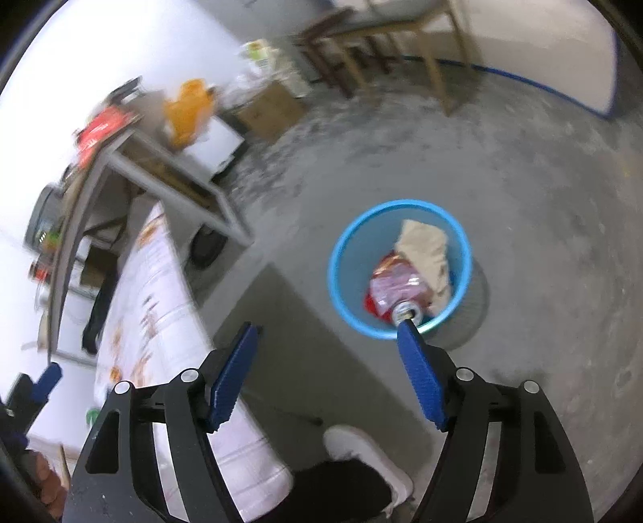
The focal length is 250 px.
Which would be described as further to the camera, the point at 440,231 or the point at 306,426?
the point at 306,426

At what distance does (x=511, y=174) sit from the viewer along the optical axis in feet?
1.696

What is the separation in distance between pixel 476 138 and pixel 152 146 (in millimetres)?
1358

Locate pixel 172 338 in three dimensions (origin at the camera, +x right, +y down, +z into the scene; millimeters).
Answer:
(-182, 86, 237)

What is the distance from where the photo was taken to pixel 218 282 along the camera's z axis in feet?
3.296

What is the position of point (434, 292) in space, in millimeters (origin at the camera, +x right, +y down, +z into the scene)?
(194, 53, 428)

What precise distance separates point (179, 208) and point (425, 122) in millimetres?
902

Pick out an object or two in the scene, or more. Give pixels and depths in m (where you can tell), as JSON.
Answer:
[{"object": "clear wrapper", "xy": [396, 288]}, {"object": "tan cloth", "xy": [423, 245], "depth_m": 0.431}, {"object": "can", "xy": [406, 311], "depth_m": 0.436}, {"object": "white shoe", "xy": [361, 454], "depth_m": 0.414}]

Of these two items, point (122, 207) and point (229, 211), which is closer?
point (229, 211)

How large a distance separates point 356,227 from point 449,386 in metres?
0.406

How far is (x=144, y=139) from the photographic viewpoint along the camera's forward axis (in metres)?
0.828

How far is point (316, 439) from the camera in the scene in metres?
0.543

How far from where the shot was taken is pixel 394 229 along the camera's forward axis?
0.471 m

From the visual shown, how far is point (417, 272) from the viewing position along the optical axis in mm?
443

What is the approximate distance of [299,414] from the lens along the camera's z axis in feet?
1.958

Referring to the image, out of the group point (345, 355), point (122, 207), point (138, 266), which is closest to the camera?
point (138, 266)

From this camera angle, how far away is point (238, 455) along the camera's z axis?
155mm

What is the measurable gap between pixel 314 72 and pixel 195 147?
0.869 m
